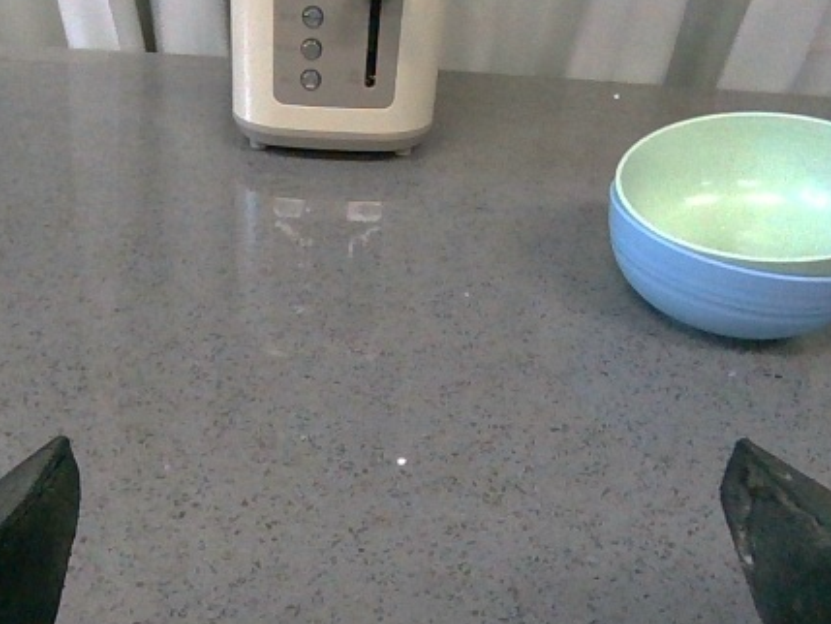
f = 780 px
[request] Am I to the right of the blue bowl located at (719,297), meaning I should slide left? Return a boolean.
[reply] False
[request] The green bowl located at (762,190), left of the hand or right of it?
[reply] In this image, the green bowl located at (762,190) sits on the gripper's right.
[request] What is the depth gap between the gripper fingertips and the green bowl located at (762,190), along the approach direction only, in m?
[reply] The approach-axis offset between the TCP and the green bowl located at (762,190) is 0.337 m.
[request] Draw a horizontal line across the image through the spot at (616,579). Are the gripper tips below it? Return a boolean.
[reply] False.
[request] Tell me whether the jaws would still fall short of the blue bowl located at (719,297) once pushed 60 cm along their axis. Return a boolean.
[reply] False
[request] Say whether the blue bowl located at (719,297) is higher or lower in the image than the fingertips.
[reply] The blue bowl located at (719,297) is higher in the image.
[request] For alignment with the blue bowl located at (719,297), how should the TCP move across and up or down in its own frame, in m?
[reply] Aligning the claw with the blue bowl located at (719,297) in the gripper frame takes 0.181 m to the right and 0.110 m down.
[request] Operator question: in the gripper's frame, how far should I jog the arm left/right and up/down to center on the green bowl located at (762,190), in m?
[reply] Aligning the claw with the green bowl located at (762,190) in the gripper's own frame takes 0.246 m to the right and 0.095 m down.
